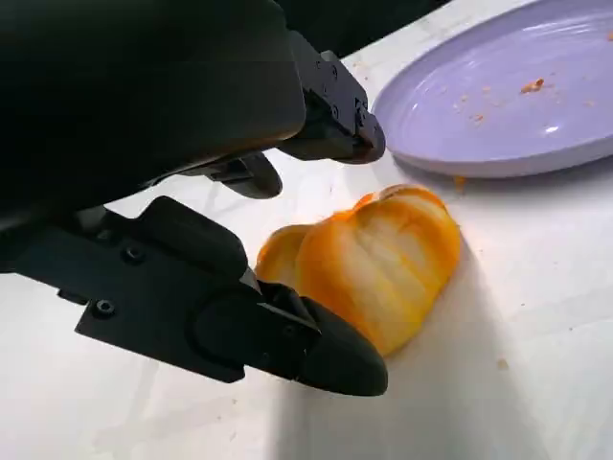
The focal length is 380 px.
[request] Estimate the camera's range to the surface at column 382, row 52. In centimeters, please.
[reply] About 45.8cm.
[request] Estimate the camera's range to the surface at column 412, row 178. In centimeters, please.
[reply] About 24.6cm.
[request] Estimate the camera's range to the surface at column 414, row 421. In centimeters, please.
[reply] About 13.9cm.
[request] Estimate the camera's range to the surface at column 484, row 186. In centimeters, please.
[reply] About 21.0cm.
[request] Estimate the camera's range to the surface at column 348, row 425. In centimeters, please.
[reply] About 14.9cm.
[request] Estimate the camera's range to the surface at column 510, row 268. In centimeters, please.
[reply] About 16.6cm.
